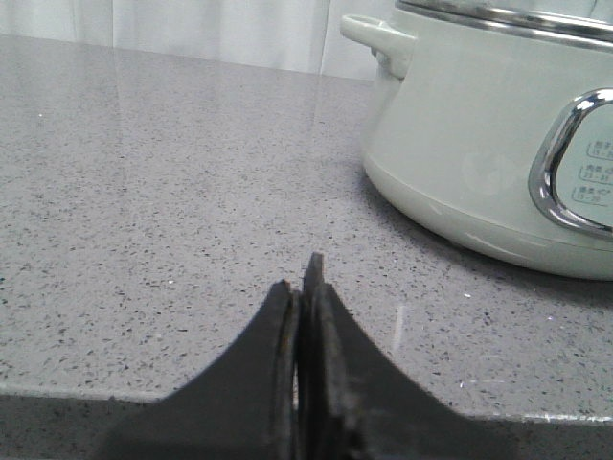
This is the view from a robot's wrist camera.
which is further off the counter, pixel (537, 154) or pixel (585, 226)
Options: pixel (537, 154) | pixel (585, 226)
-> pixel (537, 154)
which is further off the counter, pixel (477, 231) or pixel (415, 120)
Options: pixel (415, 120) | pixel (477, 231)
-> pixel (415, 120)
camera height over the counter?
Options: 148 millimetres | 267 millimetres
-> 148 millimetres
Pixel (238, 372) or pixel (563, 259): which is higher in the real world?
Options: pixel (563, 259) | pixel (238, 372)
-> pixel (238, 372)
